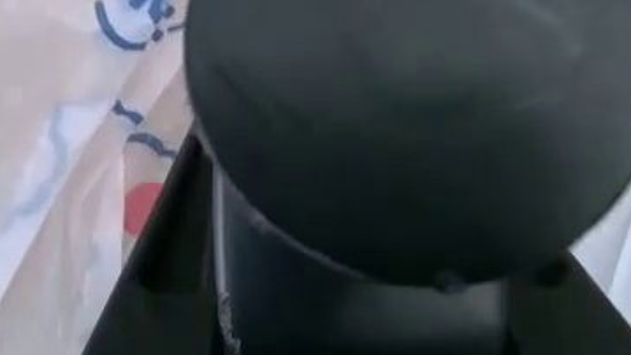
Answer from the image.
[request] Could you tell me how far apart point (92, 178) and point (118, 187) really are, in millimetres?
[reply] 9
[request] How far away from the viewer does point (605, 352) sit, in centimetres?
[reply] 8.2
